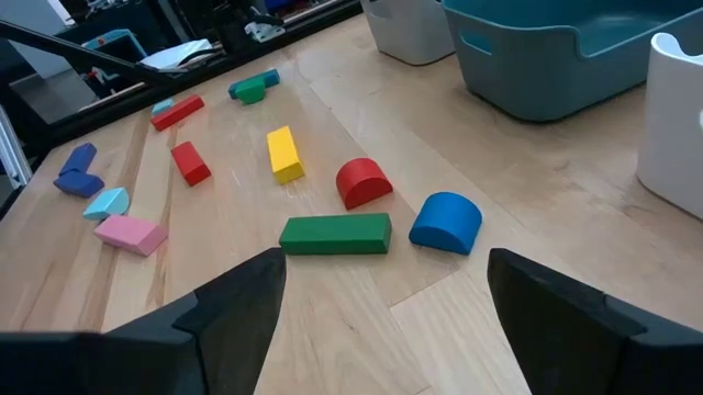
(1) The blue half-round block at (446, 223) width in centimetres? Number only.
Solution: 3.6
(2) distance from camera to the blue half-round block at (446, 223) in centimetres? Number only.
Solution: 20.3
